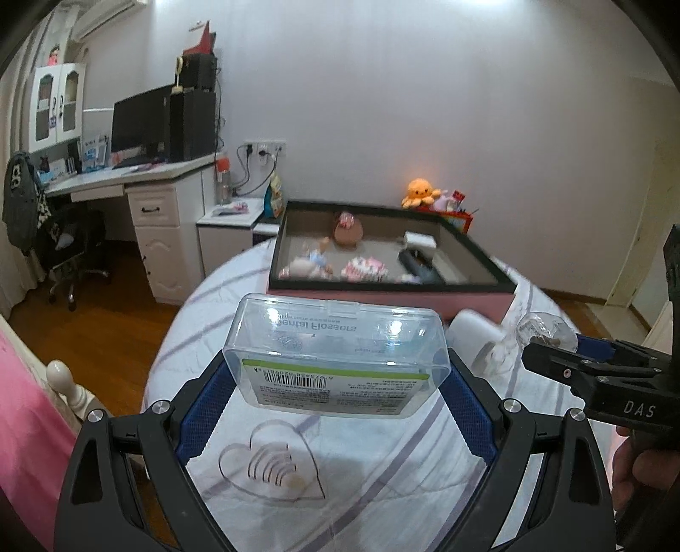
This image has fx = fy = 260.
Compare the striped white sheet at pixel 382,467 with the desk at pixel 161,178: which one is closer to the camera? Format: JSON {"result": "striped white sheet"}
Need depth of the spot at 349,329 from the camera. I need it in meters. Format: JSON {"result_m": 0.096}
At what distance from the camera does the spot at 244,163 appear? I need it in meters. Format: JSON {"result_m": 1.340}
